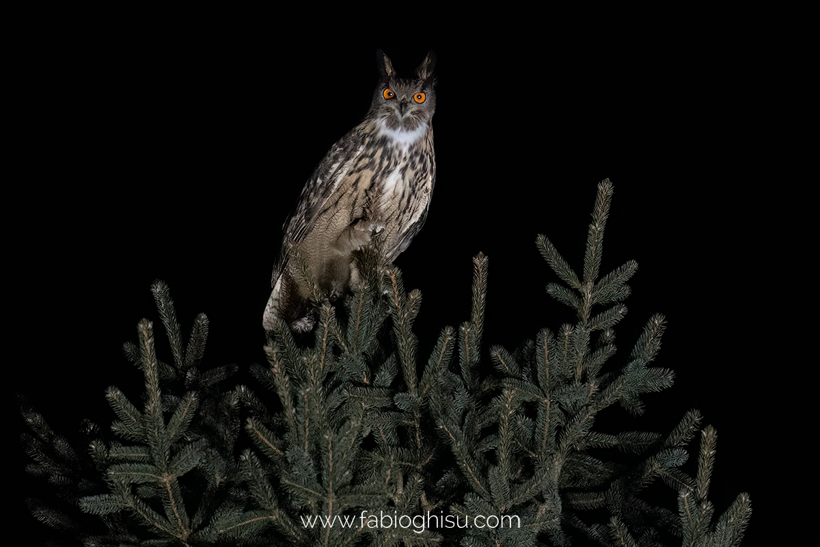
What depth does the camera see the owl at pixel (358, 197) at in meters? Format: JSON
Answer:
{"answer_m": 1.91}
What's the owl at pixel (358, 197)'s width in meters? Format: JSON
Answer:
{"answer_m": 0.25}
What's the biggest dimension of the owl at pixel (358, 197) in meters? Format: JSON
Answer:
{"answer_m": 0.65}
